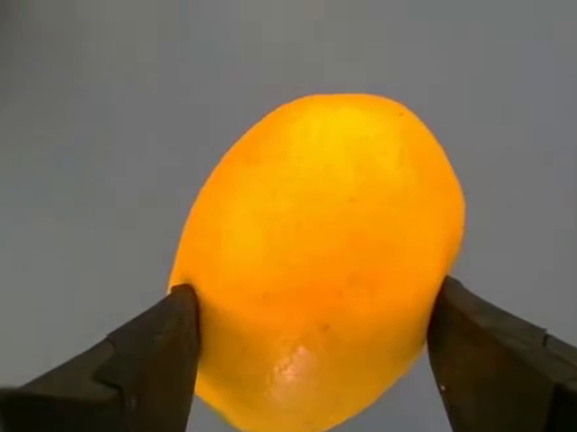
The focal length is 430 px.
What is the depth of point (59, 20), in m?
0.372
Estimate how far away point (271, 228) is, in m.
0.092
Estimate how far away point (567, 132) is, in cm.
24.0
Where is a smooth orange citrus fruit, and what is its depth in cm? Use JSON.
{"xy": [318, 249], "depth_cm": 9.0}
